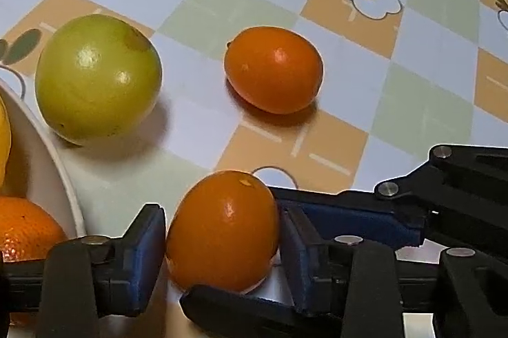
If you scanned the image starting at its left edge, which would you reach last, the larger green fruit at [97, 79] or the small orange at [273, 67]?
The small orange
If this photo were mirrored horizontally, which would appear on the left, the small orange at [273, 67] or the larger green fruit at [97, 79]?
The small orange
